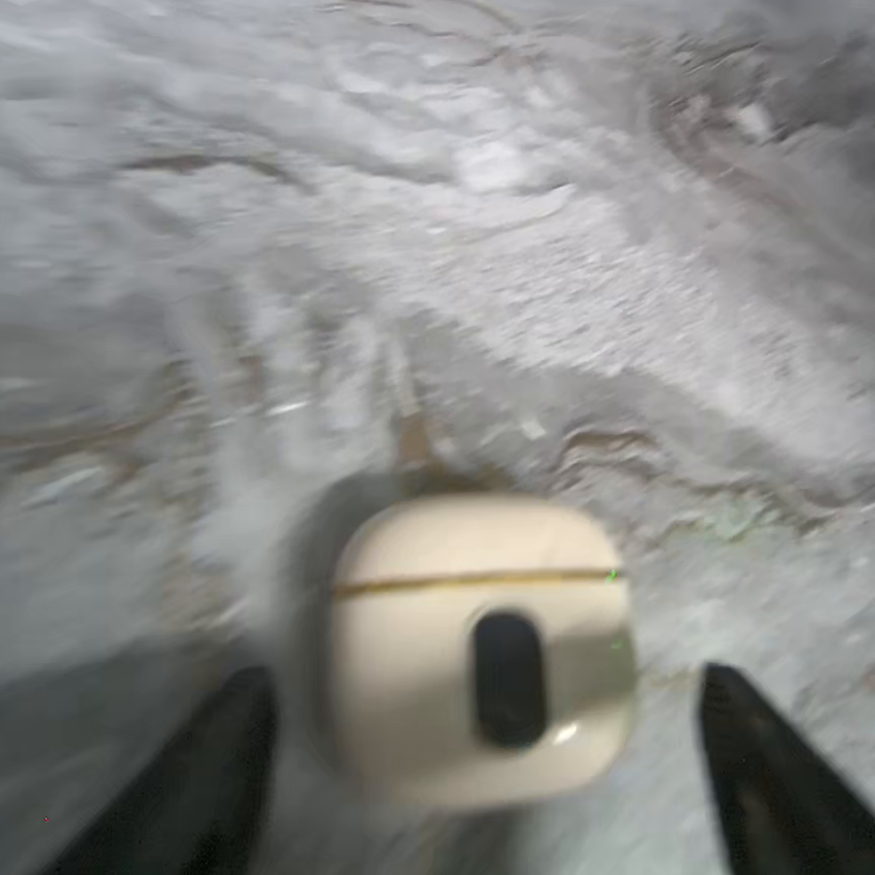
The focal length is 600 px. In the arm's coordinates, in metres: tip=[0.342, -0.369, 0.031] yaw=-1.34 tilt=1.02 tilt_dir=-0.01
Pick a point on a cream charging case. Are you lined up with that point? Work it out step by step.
Cream charging case: pixel (479, 604)
Where the gripper would land if lowered vertically: (485, 709)
Offset right in the image ≈ -0.004 m
Offset up in the image ≈ 0.012 m
Image right, in the arm's axes = (cos(yaw), sin(yaw)) = (cos(-1.34), sin(-1.34)) = (0.229, -0.973)
Image up, in the arm's axes = (-sin(yaw), cos(yaw)) = (0.973, 0.229)
Move = offset right × image right + offset up × image up = -0.004 × (0.229, -0.973) + 0.012 × (0.973, 0.229) = (0.011, 0.007) m
Goal = tip + move = (0.342, -0.369) + (0.011, 0.007) = (0.353, -0.362) m
Length of the move = √(0.011² + 0.007²) = 0.013 m
Lined up (within 0.02 m)? 0.013 < 0.02, so yes
